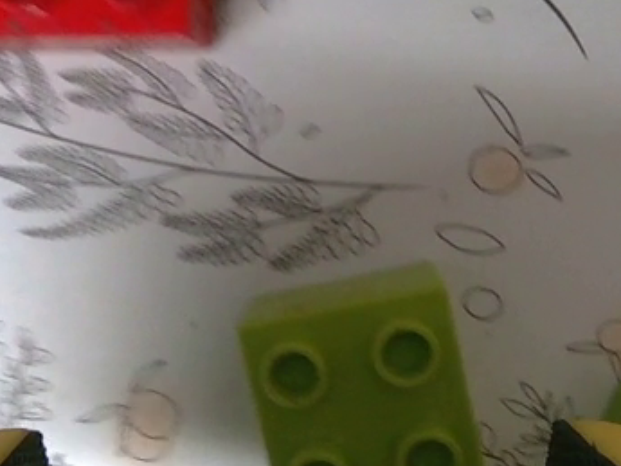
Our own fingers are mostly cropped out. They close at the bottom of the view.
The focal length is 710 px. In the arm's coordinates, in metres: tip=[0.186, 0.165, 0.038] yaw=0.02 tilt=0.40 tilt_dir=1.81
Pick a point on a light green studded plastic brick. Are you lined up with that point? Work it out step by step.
Light green studded plastic brick: pixel (384, 461)
Where the gripper would land: (303, 434)
Offset right in the picture: about 0.012 m
Offset up in the picture: about -0.004 m
Picture right, in the arm's axes = (cos(yaw), sin(yaw)) = (cos(0.02), sin(0.02)) = (1.000, 0.020)
Picture up, in the arm's axes = (-sin(yaw), cos(yaw)) = (-0.020, 1.000)
Move = offset right * picture right + offset up * picture up = 0.012 * (1.000, 0.020) + (-0.004) * (-0.020, 1.000) = (0.012, -0.004) m
New position = tip + move = (0.186, 0.165) + (0.012, -0.004) = (0.198, 0.161) m
Length of the move = sqrt(0.012^2 + (-0.004)^2) = 0.013 m
Lined up (within 0.02 m)? 0.013 < 0.02, so yes
